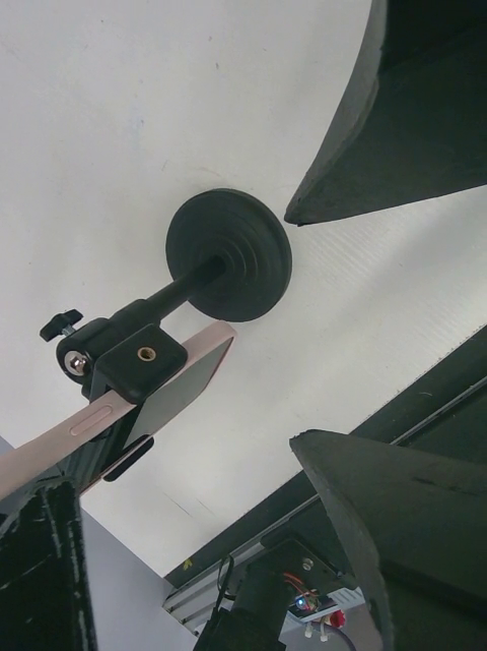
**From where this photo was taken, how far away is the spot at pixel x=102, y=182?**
35.4 centimetres

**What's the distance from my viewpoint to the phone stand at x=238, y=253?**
31.2 centimetres

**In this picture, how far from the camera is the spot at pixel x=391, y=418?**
33.7 centimetres

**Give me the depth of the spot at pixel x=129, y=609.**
67.1 centimetres

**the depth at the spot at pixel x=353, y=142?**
8.4 centimetres

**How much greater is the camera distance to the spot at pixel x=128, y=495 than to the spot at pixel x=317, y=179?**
47.3 centimetres

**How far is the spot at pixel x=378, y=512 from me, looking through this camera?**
8.5 centimetres

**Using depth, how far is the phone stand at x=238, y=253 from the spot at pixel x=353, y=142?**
23.1 centimetres

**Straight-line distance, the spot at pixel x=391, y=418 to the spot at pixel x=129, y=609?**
62.0 centimetres

